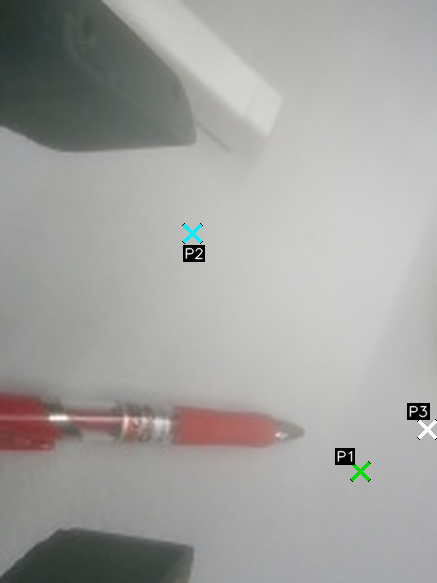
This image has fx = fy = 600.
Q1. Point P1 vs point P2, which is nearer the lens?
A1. Point P2, it seems.

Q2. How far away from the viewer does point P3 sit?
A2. 0.263 m.

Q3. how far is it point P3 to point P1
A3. About 0.045 m apart.

